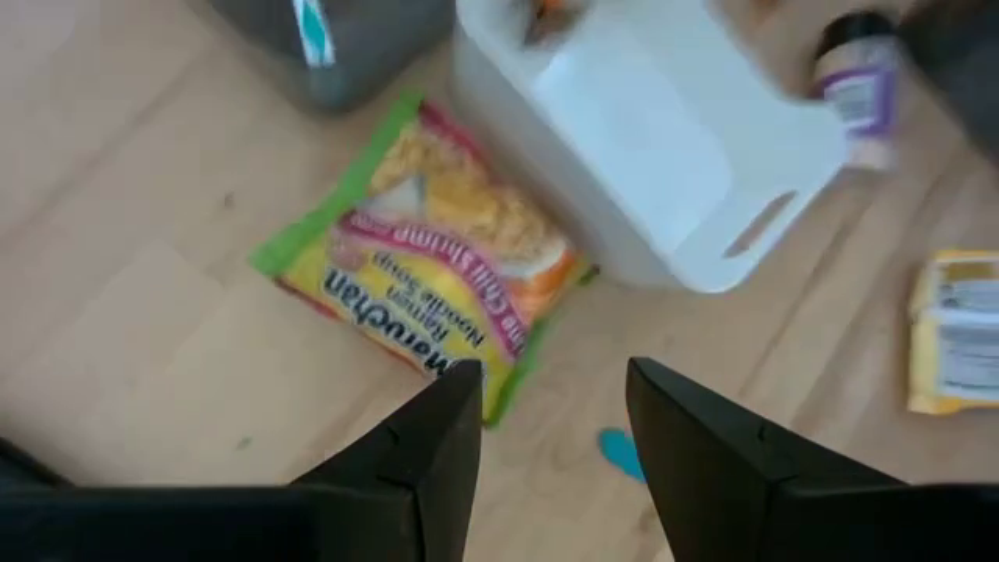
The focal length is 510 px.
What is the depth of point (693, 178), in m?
0.334
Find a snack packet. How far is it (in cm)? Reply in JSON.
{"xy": [428, 256], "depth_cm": 25.0}
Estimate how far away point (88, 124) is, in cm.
24.8
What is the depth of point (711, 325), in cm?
33.1
